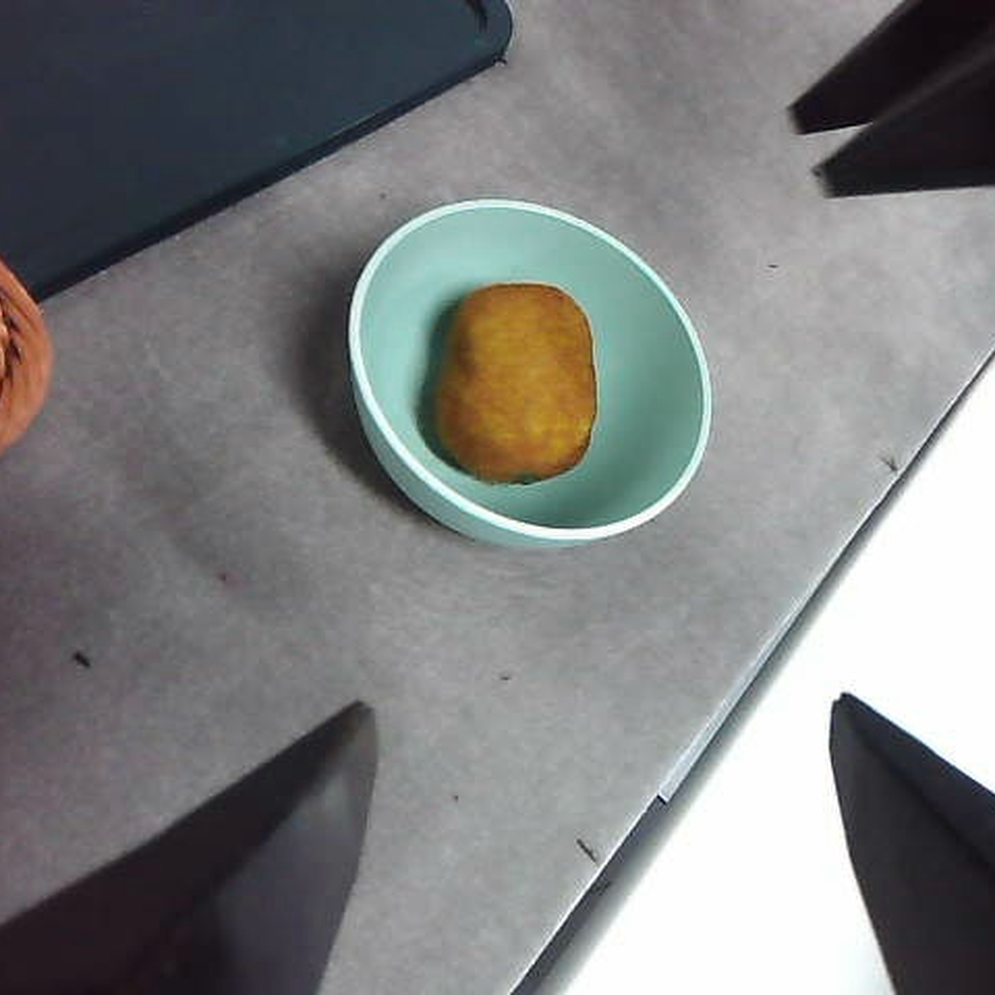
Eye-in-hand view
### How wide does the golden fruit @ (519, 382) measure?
Probably around 5.4 centimeters.

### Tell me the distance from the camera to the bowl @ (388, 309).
Close to 30.6 centimeters.

